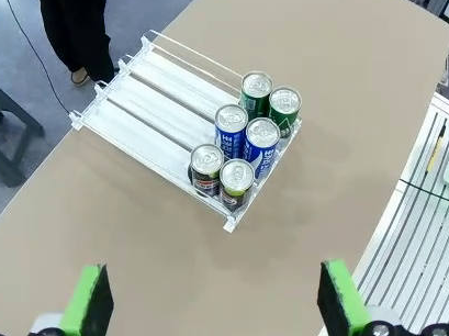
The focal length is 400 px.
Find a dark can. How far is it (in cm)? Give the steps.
Position in the image: (237, 171)
Edge pixels: (222, 185), (250, 185)
Size in pixels = 250 - 222 = 28 px
Physical size ~ 4.2 cm
Distance = focal length * physical size / size in pixels = 400 * 4.2 / 28 = 60.0 cm
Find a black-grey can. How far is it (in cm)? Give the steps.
Position in the image: (285, 100)
Edge pixels: (270, 111), (298, 113)
Size in pixels = sqrt((298 - 270)**2 + (113 - 111)**2) = 28 px
Physical size ~ 4.4 cm
Distance = focal length * physical size / size in pixels = 400 * 4.4 / 28 = 62.9 cm
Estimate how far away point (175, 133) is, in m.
0.744
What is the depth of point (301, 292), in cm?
62.4
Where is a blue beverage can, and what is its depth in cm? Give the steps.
Position in the image: (261, 132)
Edge pixels: (245, 146), (274, 150)
Size in pixels = sqrt((274 - 245)**2 + (150 - 146)**2) = 29 px
Physical size ~ 4.5 cm
Distance = focal length * physical size / size in pixels = 400 * 4.5 / 29 = 62.1 cm
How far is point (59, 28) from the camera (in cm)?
150.6
